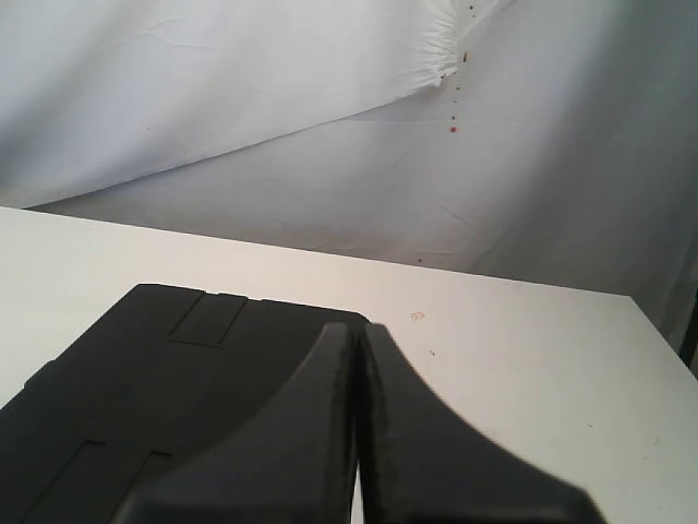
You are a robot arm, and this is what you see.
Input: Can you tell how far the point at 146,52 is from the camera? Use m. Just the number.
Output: 0.900
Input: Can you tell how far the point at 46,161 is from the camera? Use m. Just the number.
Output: 0.981
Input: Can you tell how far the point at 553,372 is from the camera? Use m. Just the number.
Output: 0.521
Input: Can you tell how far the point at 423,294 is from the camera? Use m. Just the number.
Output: 0.641
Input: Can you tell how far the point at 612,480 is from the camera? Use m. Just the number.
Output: 0.401
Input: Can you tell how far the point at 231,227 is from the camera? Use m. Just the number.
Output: 1.012
